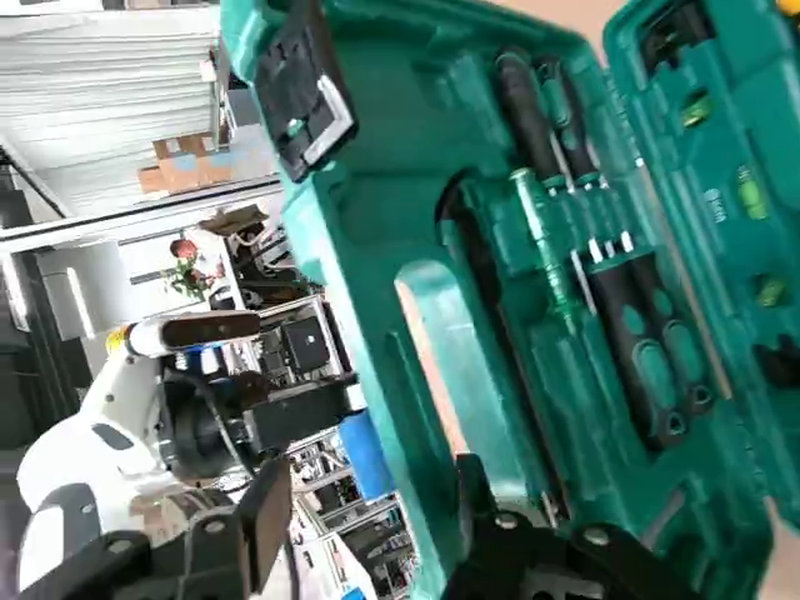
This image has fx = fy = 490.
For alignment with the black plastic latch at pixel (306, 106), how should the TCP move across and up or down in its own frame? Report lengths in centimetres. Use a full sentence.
To center the black plastic latch at pixel (306, 106) on the tool axis, the gripper moves 2.1 centimeters to the left and 11.5 centimeters up.
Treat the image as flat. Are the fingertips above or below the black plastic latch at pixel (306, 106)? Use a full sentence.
The fingertips appear below the black plastic latch at pixel (306, 106) in the image.
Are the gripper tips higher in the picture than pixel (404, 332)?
No.
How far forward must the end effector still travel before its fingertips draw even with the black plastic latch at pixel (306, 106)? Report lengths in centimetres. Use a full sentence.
The fingertips would draw even with the black plastic latch at pixel (306, 106) after a forward move of 0.7 centimeters.
